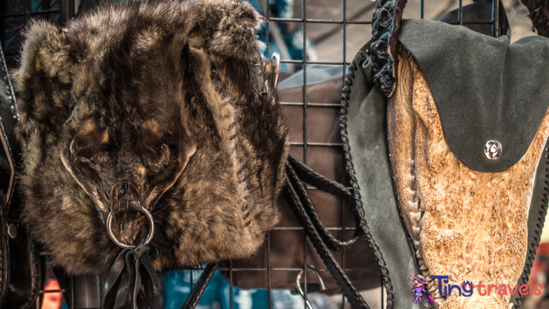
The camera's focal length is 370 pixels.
Please work out how wide the metal ring is. -> Somewhere near 1.9 inches.
depth of the metal ring -> 15.3 inches, roughly.
